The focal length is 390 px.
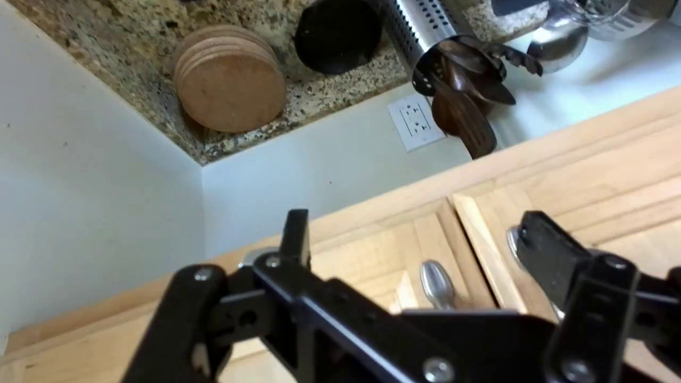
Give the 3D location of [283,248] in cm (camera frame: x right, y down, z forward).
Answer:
(-1.9, 1.8, 12.5)

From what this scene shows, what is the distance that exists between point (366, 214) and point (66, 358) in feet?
0.779

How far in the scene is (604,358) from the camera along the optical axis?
0.235 ft

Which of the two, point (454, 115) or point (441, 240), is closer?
point (441, 240)

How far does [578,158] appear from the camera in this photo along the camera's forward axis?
222mm

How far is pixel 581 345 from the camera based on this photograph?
75mm

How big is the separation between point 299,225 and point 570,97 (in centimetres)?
61.0

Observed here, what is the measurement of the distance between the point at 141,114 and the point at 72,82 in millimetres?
123

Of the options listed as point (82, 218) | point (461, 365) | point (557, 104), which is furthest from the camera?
point (557, 104)

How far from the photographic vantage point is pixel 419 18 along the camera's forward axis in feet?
1.984

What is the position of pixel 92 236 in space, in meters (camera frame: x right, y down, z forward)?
(-0.291, 0.052, 0.455)

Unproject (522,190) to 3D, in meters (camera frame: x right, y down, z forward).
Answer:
(0.102, -0.001, 0.222)

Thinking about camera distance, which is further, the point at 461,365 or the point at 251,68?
the point at 251,68

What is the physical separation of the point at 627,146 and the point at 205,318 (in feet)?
0.769

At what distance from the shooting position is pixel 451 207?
23.7 cm

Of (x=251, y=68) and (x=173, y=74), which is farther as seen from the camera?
(x=173, y=74)

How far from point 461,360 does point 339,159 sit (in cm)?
62.5

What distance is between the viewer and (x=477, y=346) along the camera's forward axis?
8.5cm

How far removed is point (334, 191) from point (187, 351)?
0.584m

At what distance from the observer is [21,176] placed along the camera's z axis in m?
0.397

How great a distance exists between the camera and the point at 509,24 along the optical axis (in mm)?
694

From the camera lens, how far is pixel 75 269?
0.416 m

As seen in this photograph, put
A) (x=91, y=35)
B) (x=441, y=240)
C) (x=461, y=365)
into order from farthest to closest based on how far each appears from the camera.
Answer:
(x=91, y=35) > (x=441, y=240) > (x=461, y=365)
